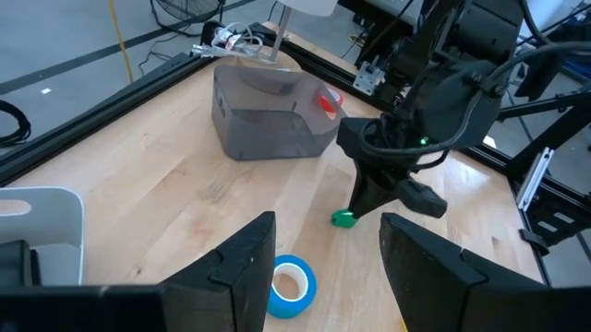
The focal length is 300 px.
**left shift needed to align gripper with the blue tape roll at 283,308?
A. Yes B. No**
A

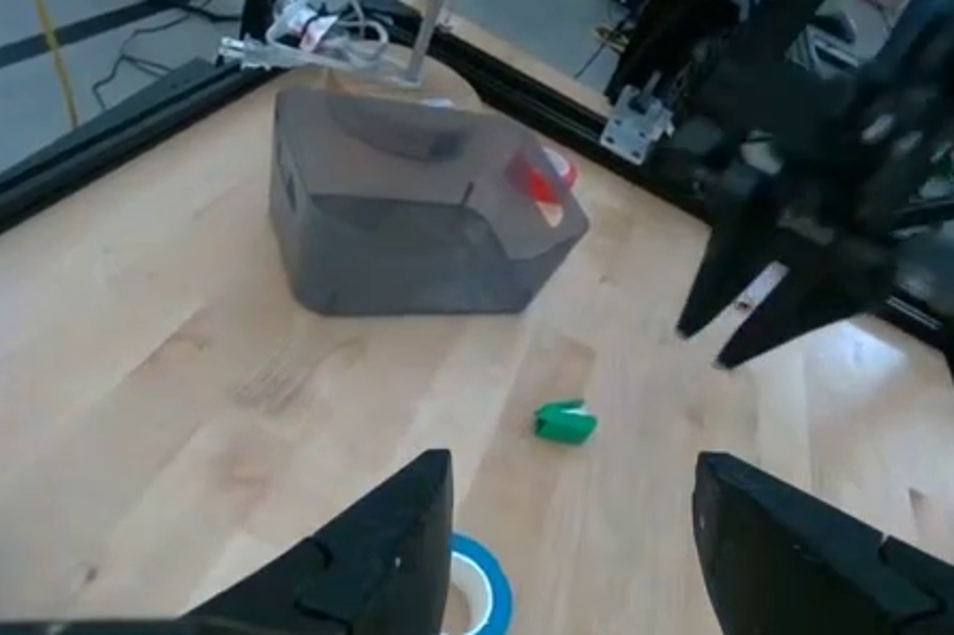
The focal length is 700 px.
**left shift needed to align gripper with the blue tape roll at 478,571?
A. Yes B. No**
A

